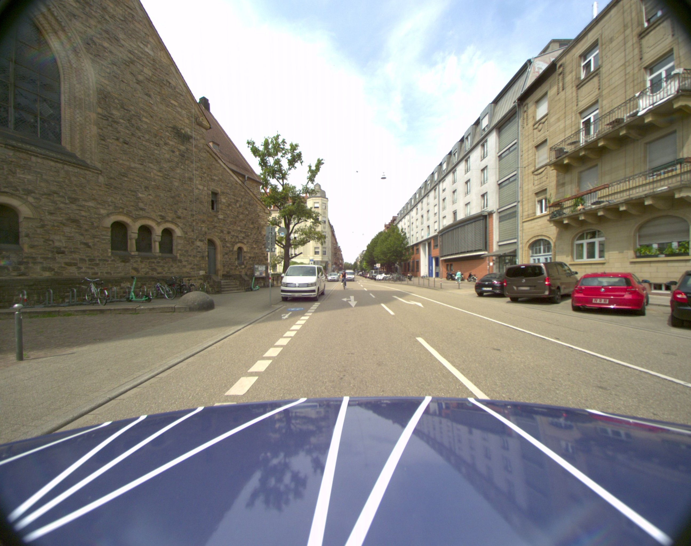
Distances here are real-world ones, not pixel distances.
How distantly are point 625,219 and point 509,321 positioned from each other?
10584 millimetres

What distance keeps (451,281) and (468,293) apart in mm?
15555

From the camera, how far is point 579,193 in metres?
13.7

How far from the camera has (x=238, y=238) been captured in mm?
18716

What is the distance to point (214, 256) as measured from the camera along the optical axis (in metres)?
17.2

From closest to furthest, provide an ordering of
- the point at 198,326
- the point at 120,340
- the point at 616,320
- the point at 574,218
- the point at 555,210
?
1. the point at 120,340
2. the point at 198,326
3. the point at 616,320
4. the point at 574,218
5. the point at 555,210

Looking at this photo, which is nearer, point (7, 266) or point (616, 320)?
point (616, 320)

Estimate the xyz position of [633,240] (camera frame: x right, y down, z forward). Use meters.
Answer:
(14.28, -1.74, 12.11)

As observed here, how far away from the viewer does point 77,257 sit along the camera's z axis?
10143 mm

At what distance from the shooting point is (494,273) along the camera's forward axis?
79.4ft

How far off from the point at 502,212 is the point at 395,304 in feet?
60.4

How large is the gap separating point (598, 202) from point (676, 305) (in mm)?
10913

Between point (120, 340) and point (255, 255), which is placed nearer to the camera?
point (120, 340)

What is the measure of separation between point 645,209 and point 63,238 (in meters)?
25.8

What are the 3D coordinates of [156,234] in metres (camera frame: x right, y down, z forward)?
(-10.04, -2.17, 12.79)

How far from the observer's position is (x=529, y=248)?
1968 centimetres

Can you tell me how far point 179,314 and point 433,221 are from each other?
40425 millimetres

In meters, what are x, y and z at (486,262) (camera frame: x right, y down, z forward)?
(14.81, -1.40, 25.82)

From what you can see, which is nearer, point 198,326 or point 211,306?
point 198,326

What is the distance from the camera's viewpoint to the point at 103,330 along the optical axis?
664cm

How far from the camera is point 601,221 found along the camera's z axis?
13558 mm

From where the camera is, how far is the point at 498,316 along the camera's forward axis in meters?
9.20

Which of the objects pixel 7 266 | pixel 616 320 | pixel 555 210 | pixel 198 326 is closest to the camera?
pixel 198 326
